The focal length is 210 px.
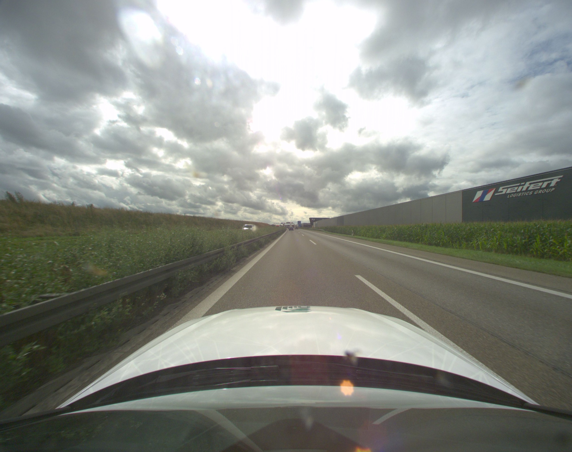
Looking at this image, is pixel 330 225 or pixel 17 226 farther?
pixel 330 225

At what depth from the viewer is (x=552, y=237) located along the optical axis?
34.1ft

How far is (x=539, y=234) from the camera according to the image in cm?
1113

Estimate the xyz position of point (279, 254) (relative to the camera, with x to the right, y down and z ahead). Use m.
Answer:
(-0.59, 1.64, 11.83)

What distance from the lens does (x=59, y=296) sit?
2568 mm

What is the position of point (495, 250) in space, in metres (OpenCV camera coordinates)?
(12.66, 1.57, 13.17)

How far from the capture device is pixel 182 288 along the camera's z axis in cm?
479

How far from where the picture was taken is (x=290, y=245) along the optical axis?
17977 millimetres

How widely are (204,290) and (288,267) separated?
356cm

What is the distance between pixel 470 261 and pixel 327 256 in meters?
6.11

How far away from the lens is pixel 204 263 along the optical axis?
6258 mm

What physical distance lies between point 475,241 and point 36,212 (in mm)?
39898

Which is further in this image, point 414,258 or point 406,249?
point 406,249

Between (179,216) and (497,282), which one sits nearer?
(497,282)

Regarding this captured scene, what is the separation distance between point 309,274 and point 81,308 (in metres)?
5.39

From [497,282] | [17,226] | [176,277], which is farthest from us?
[17,226]

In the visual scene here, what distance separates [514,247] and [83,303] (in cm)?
1801

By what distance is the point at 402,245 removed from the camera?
16.4 metres

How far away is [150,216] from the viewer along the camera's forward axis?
4107 centimetres

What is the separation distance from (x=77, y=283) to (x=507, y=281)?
9.17 metres

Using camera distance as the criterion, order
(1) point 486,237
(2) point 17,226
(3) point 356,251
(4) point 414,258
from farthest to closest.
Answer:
(2) point 17,226, (1) point 486,237, (3) point 356,251, (4) point 414,258

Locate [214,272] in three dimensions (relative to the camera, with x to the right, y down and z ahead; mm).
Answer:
(-2543, 1591, 7248)

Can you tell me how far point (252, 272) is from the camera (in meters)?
7.36
